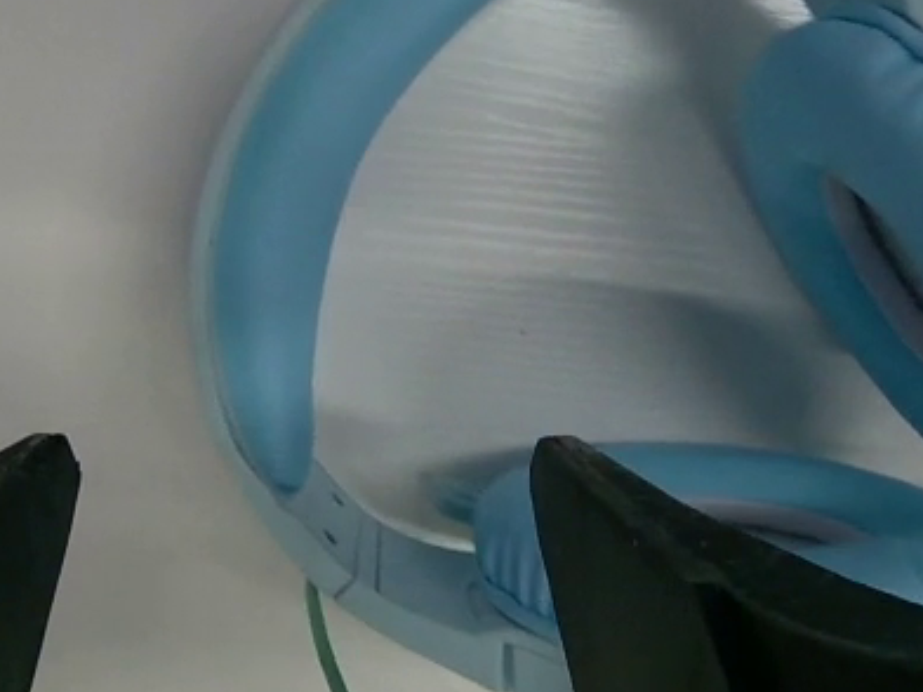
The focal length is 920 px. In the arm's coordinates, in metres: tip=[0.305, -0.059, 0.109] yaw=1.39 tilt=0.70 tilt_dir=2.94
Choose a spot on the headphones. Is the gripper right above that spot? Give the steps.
Headphones: at (910, 121)
Going straight down, the gripper lands at: (303, 381)
Offset right in the picture ≈ 0.106 m
Offset up in the picture ≈ 0.053 m
Picture right, in the arm's axes = (cos(yaw), sin(yaw)) = (cos(1.39), sin(1.39)) = (0.180, 0.984)
Picture up, in the arm's axes = (-sin(yaw), cos(yaw)) = (-0.984, 0.180)
Move = offset right × picture right + offset up × picture up = 0.106 × (0.180, 0.984) + 0.053 × (-0.984, 0.180) = (-0.033, 0.114) m
Goal = tip + move = (0.305, -0.059) + (-0.033, 0.114) = (0.272, 0.055) m
Distance to move = √((-0.033)² + 0.114²) = 0.119 m
Lined up (within 0.02 m)? 0.119 ≥ 0.02, so no
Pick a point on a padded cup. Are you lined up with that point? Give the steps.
Padded cup: at (921, 549)
Going straight down, the gripper lands at: (303, 381)
Offset right in the picture ≈ 0.129 m
Offset up in the picture ≈ -0.033 m
Picture right, in the arm's axes = (cos(yaw), sin(yaw)) = (cos(1.39), sin(1.39)) = (0.180, 0.984)
Picture up, in the arm's axes = (-sin(yaw), cos(yaw)) = (-0.984, 0.180)
Move = offset right × picture right + offset up × picture up = 0.129 × (0.180, 0.984) + (-0.033) × (-0.984, 0.180) = (0.056, 0.121) m
Goal = tip + move = (0.305, -0.059) + (0.056, 0.121) = (0.361, 0.062) m
Distance to move = √(0.056² + 0.121²) = 0.133 m
Lined up (within 0.02 m)? 0.133 ≥ 0.02, so no
